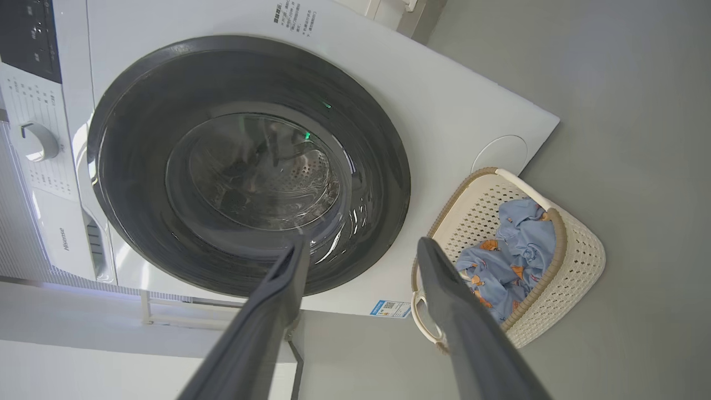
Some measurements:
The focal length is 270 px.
| distant one of the spot at pixel (65,240), the spot at pixel (390,309) | the spot at pixel (390,309) |
| camera range to the spot at pixel (650,71) | 37.0 cm |
| which nearer the spot at pixel (647,118) or the spot at pixel (105,268) | the spot at pixel (647,118) |
